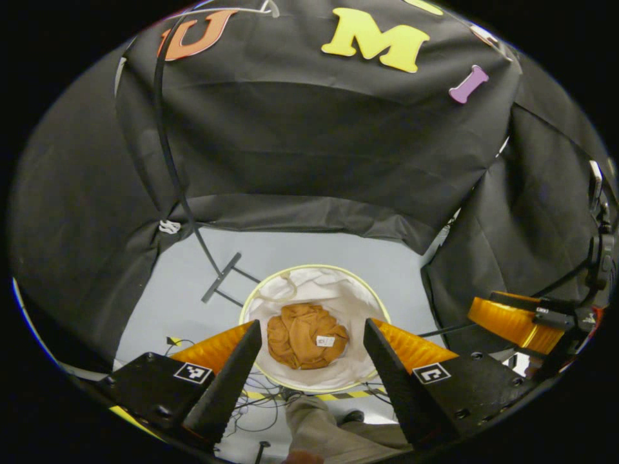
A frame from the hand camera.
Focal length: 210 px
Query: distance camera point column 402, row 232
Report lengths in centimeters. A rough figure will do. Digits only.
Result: 115
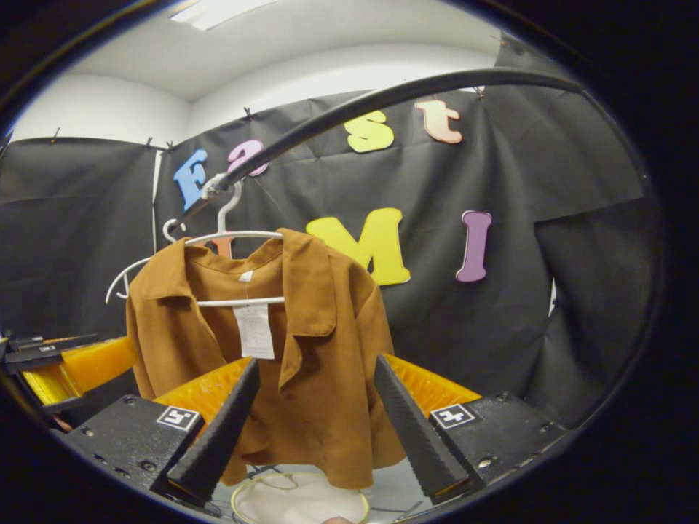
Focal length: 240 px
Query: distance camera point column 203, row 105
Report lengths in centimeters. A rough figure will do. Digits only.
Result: 123
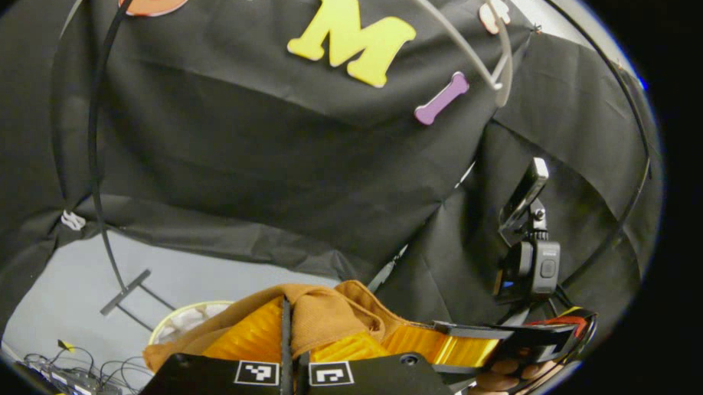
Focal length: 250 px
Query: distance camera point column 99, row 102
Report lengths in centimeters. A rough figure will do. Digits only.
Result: 39
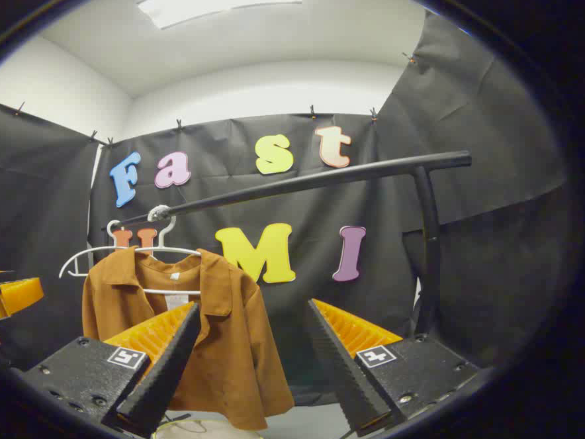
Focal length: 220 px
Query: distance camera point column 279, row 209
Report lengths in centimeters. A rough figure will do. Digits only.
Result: 98
